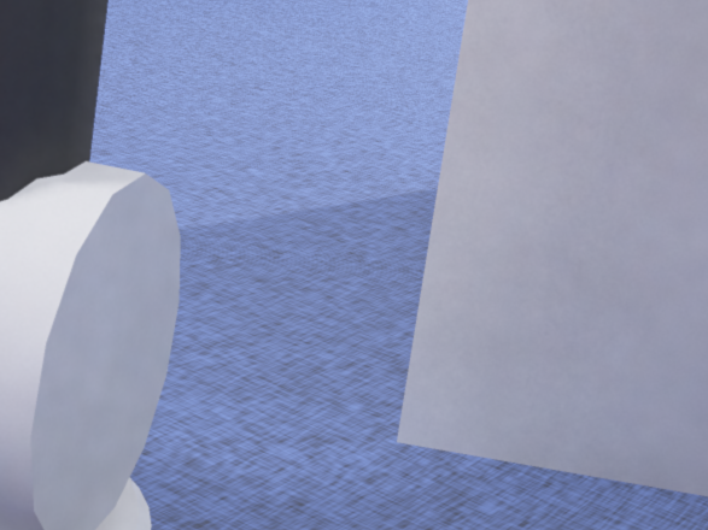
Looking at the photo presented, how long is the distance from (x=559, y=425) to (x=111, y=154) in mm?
456

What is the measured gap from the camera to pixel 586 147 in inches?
21.47

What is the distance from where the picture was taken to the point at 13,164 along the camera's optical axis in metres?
0.367

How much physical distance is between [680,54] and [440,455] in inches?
7.22

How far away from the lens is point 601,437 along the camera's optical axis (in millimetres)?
580

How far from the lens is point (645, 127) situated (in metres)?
0.541

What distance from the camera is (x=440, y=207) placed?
1.834 ft

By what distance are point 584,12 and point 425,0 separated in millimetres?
1323

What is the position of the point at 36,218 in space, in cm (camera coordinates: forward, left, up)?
(36.4, 7.9, 1.2)

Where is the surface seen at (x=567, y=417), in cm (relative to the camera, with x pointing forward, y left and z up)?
(57.9, -8.5, -6.1)

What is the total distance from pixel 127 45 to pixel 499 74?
807 millimetres

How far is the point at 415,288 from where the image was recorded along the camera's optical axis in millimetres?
775

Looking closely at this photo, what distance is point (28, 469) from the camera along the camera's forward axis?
1.166ft

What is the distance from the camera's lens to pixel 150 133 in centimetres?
101.1

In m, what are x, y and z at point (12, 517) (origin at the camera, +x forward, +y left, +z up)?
(0.370, 0.087, -0.064)

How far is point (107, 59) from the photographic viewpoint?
122.6 centimetres
